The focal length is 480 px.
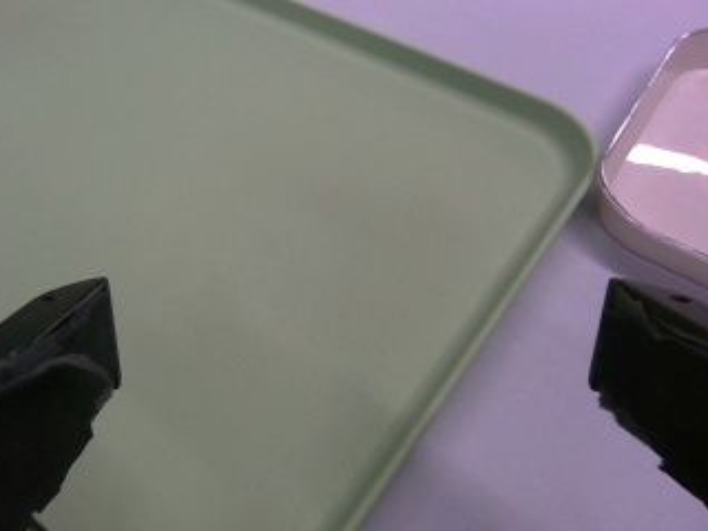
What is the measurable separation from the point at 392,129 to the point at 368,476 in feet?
0.497

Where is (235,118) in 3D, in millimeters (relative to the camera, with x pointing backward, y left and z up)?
(-230, 58, 72)

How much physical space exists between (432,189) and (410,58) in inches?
3.13

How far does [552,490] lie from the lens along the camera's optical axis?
0.145 m

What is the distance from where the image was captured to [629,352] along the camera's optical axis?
0.271ft

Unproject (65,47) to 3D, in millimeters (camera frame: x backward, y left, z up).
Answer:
(-263, 167, 126)

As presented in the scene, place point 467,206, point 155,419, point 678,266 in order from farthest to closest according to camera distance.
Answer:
point 467,206 > point 678,266 > point 155,419

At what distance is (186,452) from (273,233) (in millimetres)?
87

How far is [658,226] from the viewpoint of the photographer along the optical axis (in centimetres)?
19.9

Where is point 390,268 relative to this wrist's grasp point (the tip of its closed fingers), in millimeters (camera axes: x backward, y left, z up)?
(-71, -15, 5)

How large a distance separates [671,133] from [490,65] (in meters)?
0.090

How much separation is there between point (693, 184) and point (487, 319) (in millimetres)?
118

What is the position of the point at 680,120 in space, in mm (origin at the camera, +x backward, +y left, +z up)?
(-233, -148, 66)

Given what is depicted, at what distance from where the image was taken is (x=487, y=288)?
180 mm

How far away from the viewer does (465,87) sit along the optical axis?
0.233m

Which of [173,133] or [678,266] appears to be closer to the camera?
[678,266]

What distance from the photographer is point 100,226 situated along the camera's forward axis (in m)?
0.192

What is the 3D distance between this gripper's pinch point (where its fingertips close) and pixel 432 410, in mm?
55

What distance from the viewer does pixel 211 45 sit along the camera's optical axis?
0.264 metres

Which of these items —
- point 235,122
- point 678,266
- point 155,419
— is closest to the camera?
point 155,419

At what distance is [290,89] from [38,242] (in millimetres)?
138

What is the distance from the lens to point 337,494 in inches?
5.48

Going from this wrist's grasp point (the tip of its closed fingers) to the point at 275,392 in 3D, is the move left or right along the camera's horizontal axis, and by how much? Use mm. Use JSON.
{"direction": "left", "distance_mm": 25}

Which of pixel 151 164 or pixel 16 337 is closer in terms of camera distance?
pixel 16 337

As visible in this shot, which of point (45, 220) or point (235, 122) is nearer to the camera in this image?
point (45, 220)

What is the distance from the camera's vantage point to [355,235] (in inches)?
7.57

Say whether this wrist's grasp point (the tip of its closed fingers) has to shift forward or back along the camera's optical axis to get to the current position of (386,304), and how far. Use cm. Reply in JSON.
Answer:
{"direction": "forward", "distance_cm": 6.3}
